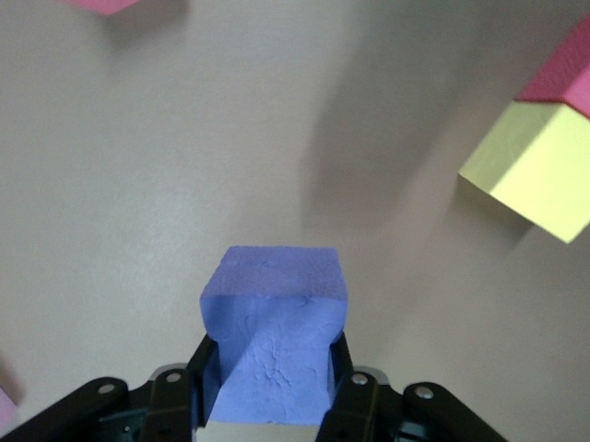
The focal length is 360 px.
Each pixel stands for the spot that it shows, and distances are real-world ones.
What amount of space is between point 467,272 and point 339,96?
18.0cm

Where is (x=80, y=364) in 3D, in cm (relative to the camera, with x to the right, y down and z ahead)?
(-21.4, 13.7, 34.8)

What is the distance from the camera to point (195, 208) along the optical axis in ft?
0.925

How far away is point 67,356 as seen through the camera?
1.130ft

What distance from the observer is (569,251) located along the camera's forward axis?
0.953ft

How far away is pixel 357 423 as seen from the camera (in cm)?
8.8

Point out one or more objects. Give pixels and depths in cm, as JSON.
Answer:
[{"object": "yellow block", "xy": [535, 170], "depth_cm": 20.4}, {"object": "purple block", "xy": [275, 335], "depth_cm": 13.9}]

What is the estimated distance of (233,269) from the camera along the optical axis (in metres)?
0.156

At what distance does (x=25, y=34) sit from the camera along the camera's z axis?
23.4 centimetres

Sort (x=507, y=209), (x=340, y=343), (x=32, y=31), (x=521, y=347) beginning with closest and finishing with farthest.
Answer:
(x=340, y=343) → (x=32, y=31) → (x=507, y=209) → (x=521, y=347)

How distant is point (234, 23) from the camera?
0.231m

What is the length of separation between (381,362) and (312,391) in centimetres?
22.1

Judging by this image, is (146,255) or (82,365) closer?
(146,255)

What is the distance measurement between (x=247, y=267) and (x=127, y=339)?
241 millimetres

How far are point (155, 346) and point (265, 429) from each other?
0.498 feet

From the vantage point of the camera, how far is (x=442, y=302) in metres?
0.312

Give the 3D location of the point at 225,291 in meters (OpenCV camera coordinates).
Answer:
(-0.028, 0.026, 0.137)

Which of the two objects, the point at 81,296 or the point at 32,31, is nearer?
the point at 32,31
